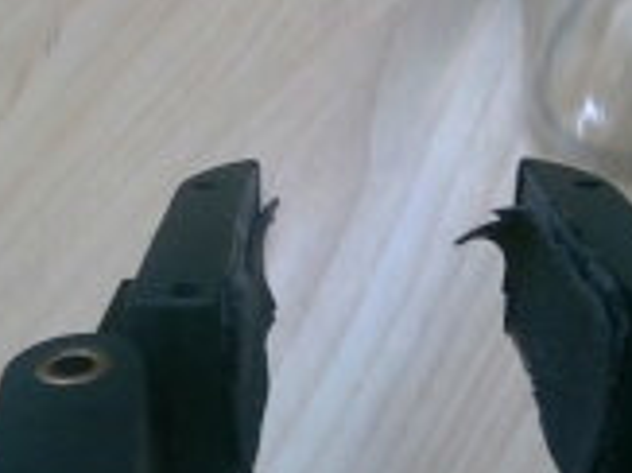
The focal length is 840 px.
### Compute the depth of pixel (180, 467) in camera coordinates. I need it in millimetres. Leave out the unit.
83

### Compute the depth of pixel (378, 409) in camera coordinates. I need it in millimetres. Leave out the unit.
179

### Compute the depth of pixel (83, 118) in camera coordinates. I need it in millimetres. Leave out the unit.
245

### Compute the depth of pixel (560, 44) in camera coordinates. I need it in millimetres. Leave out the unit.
216

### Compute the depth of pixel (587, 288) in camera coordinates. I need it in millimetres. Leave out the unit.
85

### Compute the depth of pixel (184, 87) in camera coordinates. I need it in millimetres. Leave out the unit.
241

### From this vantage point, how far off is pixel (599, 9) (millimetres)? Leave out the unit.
219

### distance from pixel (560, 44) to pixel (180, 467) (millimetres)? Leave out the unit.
170

